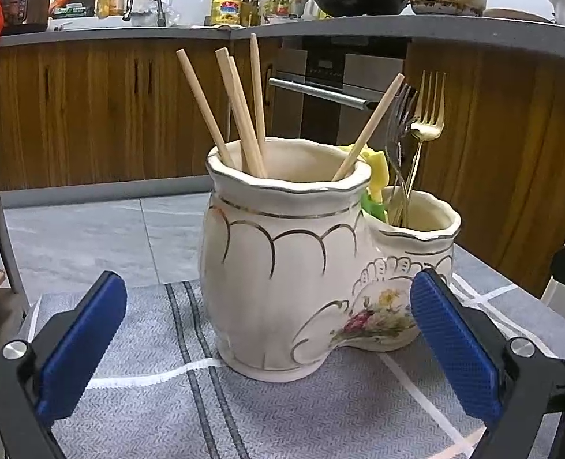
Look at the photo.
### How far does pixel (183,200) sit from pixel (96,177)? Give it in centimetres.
around 42.4 centimetres

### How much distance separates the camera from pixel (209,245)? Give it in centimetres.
around 17.7 centimetres

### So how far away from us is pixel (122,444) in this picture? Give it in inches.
around 5.9 inches

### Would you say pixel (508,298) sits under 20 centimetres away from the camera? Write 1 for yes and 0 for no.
0

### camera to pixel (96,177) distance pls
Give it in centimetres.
around 143.3 centimetres

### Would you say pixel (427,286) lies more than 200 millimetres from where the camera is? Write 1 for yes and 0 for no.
0

